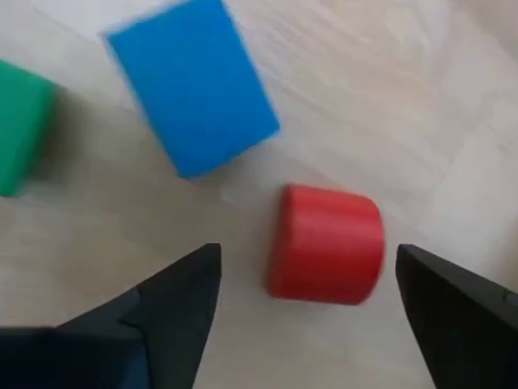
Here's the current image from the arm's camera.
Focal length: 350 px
Q: In the camera view, does sliding the blue block at (179, 50) toward the red block at (328, 253) mean moving it right or left?
A: right
Q: If a scanner read this picture from top to bottom, which of the red block at (328, 253) or the blue block at (179, 50) would get scanned last?
A: the red block
Q: If a pan meant to centre the blue block at (179, 50) went the wrong way, which edge of the view would the blue block at (179, 50) drift toward, left or right?
A: left
Q: Reading the image from its top edge downward, does the blue block at (179, 50) come before the red block at (328, 253)?
A: yes
